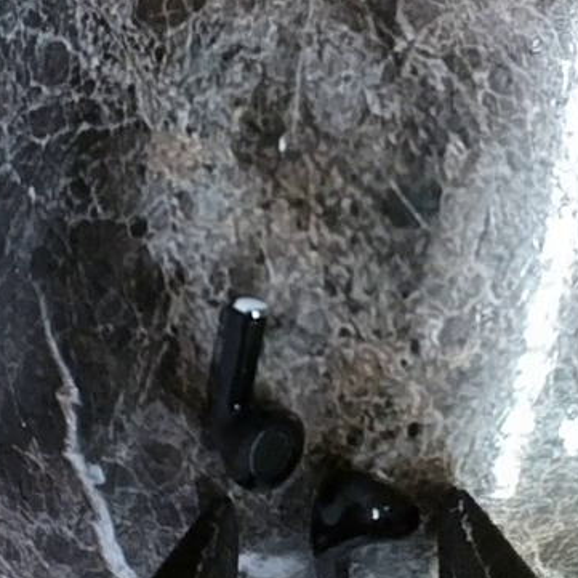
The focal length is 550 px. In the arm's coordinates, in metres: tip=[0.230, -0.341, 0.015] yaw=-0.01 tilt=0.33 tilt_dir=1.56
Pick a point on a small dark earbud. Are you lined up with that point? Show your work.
Small dark earbud: pixel (261, 442)
Spot straight below the gripper: (341, 518)
Gap right in the picture ≈ -0.013 m
Gap up in the picture ≈ 0.019 m
Picture right, in the arm's axes = (cos(yaw), sin(yaw)) = (cos(-0.01), sin(-0.01)) = (1.000, -0.010)
Picture up, in the arm's axes = (-sin(yaw), cos(yaw)) = (0.010, 1.000)
Move = gap right × picture right + gap up × picture up = -0.013 × (1.000, -0.010) + 0.019 × (0.010, 1.000) = (-0.013, 0.019) m
Target = tip + move = (0.230, -0.341) + (-0.013, 0.019) = (0.217, -0.322) m
Distance to move = √((-0.013)² + 0.019²) = 0.023 m
Lined up (within 0.02 m)? 0.023 ≥ 0.02, so no
